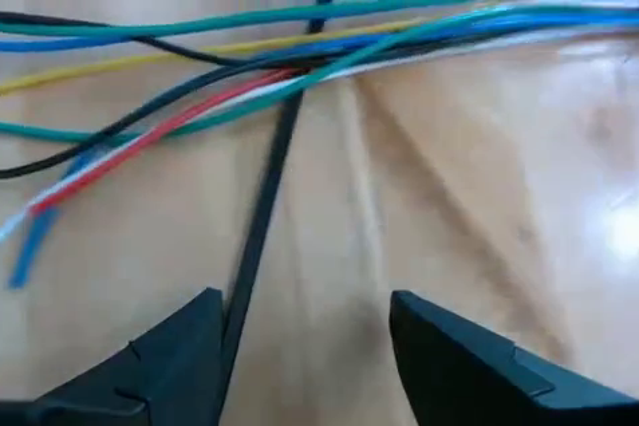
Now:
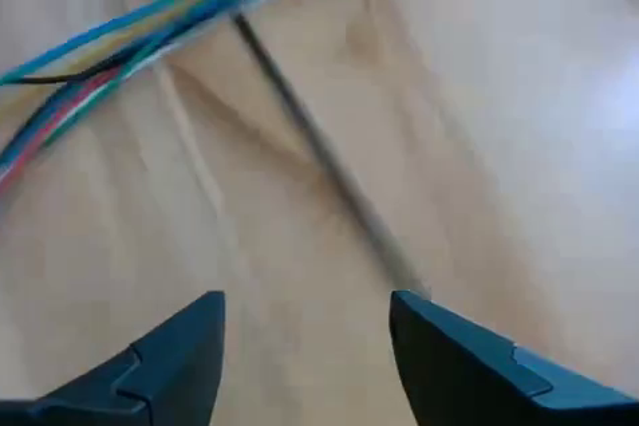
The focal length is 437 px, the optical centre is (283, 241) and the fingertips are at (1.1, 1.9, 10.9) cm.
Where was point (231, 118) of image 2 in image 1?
[415, 165]
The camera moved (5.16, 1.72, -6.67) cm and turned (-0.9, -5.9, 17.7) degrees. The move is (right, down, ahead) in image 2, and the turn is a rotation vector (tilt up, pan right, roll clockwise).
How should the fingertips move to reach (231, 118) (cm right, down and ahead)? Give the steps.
Match in image 1: (415, 165)
Lens distortion: small
Without the rotation = (415, 165) rotated by (0.9, 5.9, -17.7) degrees = (434, 110)
Parallax in x = 434 − 231 = 203 px
Pixels from centre = 434 − 283 = 151 px
Depth = (focal length × move right − pixels from centre × move ahead) / parallax = (437 × 5.16 − 151 × (-6.67)) / 203 = (2254.92 − (-1007.17)) / 203 = 3262.09 / 203 = 16.1 cm
Right of the camera = (x − centre x) × depth / focal length = (231 − 283) × 16.1 / 437 = -1.9 cm
Down from the camera = (y − centre y) × depth / focal length = (118 − 241) × 16.1 / 437 = -4.5 cm
Offset = (right, down, depth) − fingertips = (-1.9, -4.5, 16.1) − (1.1, 1.9, 10.9) = (-3.0, -6.4, 5.2) cm
Is that point where the fingertips would close? no
